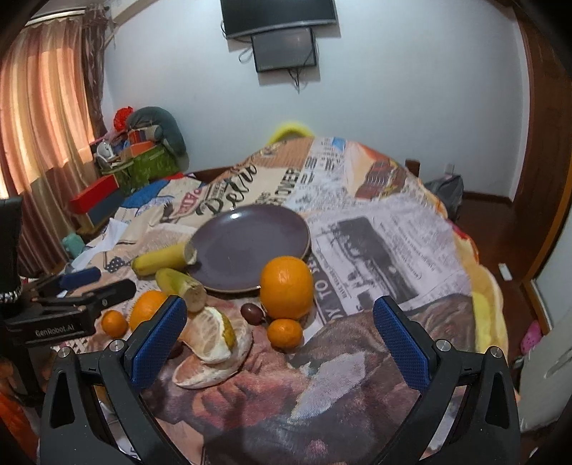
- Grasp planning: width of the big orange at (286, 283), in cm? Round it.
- 5 cm
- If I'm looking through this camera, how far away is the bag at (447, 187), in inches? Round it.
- 44 in
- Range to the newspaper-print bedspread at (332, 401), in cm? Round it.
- 14 cm
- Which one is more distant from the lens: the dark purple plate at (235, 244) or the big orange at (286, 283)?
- The dark purple plate
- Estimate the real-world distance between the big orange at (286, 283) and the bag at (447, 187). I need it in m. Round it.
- 1.46 m
